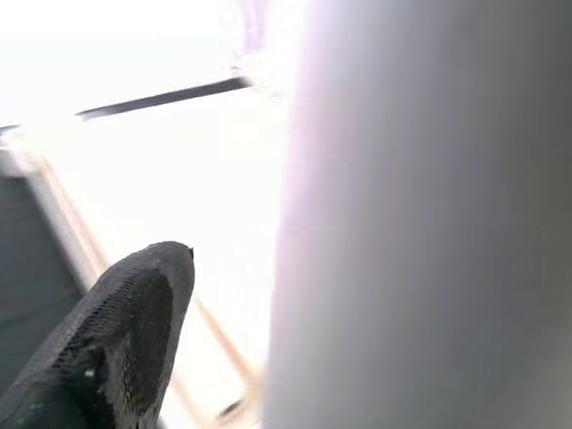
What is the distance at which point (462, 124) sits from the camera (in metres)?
0.049

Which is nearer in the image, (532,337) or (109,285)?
(532,337)

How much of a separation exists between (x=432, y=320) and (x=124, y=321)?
48 millimetres

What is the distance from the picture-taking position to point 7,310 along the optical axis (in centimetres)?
28.6

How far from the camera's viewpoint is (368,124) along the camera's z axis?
0.252 ft

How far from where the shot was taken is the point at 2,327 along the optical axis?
276 mm

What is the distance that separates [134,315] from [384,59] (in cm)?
6.3

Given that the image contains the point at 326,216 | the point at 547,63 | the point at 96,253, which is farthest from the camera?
the point at 96,253

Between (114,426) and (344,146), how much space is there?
0.185 feet

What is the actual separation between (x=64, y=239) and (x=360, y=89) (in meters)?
0.297

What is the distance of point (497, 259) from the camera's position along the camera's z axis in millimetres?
50

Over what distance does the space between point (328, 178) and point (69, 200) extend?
307 mm

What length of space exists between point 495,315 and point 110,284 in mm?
64

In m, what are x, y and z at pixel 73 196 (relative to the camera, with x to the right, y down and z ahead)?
(-0.164, -0.014, 0.313)

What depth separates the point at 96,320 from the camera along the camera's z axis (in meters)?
0.067

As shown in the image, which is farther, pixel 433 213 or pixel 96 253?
pixel 96 253

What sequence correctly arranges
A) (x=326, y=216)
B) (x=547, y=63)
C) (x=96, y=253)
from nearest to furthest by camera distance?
(x=547, y=63) < (x=326, y=216) < (x=96, y=253)

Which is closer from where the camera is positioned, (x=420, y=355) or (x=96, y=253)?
(x=420, y=355)

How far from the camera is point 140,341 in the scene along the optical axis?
7.1cm

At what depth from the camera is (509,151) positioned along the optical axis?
0.154 feet

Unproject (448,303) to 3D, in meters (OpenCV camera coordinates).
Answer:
(0.021, 0.012, 0.054)

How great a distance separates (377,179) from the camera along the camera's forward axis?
5.7 cm

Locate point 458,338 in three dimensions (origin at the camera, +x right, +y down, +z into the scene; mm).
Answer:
(23, 16, 55)
